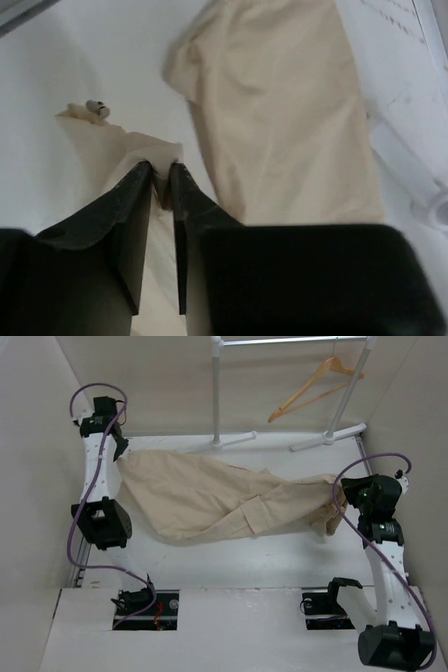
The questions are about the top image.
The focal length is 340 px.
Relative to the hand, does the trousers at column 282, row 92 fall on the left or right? Right for the trousers at column 282, row 92.
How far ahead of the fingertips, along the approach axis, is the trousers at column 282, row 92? That'd be 19.8 centimeters.
